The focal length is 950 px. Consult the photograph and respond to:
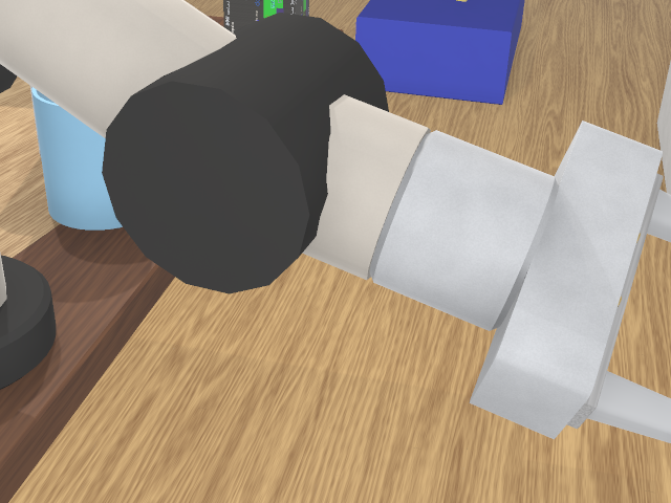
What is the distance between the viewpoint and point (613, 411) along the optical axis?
36.9cm

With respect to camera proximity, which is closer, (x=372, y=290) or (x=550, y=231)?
(x=550, y=231)

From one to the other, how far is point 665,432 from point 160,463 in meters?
1.340

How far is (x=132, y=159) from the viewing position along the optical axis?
0.390m

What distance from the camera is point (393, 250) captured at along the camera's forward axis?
0.388 m

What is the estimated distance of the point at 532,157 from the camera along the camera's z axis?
273.0 centimetres

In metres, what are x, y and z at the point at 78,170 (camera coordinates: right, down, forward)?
(-0.191, -0.060, 0.703)

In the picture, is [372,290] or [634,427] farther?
[372,290]

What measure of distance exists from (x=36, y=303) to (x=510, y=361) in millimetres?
334

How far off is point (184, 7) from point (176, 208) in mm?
92

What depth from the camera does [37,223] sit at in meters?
0.735

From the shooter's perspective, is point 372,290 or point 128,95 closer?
point 128,95

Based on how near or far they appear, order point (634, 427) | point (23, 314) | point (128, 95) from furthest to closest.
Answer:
point (23, 314) > point (128, 95) > point (634, 427)

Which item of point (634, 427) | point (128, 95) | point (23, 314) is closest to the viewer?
point (634, 427)

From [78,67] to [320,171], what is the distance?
0.382 feet

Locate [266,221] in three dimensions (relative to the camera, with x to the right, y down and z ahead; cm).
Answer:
(-2.8, -1.2, 38.0)

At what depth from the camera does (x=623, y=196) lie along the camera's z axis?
15.81 inches

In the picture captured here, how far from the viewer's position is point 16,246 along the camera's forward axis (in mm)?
704

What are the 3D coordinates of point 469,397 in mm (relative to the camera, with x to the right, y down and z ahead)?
(252, 276, 1784)

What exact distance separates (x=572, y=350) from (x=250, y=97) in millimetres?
157

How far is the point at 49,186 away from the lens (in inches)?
28.58

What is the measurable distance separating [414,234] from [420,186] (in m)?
0.020

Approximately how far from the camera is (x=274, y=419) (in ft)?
5.619
